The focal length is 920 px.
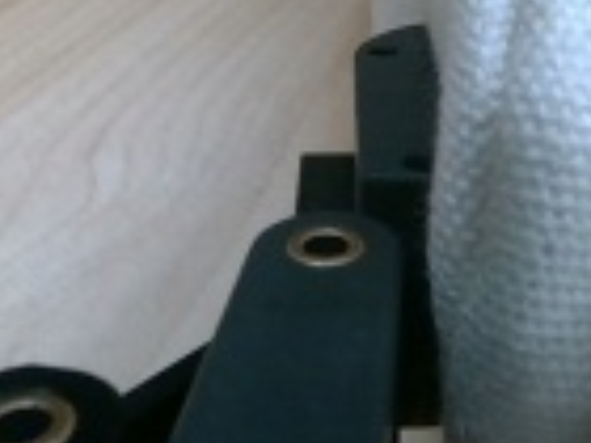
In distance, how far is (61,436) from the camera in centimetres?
6.5

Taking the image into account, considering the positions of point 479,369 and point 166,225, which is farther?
point 166,225

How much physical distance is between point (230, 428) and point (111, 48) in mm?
180

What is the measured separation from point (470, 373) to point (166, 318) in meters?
0.122

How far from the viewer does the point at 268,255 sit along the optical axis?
3.10 inches

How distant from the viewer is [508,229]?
0.237 feet

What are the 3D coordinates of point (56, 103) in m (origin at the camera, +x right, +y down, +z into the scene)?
(-0.055, -0.028, 0.217)

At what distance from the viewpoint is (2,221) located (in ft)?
0.653

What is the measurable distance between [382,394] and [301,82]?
174 millimetres

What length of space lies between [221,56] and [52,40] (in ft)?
0.133

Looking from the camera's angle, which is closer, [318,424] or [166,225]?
[318,424]

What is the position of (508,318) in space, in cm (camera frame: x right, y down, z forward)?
(1.7, 0.8, 7.4)

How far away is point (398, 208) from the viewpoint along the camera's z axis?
0.289 feet

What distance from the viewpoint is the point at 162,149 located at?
214mm

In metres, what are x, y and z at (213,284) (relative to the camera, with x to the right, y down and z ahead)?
(-0.017, 0.013, 0.198)

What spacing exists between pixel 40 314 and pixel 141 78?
0.211 feet

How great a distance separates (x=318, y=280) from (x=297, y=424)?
0.017 metres

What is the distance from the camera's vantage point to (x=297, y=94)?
22.8cm

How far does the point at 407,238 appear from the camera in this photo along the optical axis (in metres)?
0.087

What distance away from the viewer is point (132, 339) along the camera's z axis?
18.9 centimetres

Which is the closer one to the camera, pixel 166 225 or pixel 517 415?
pixel 517 415
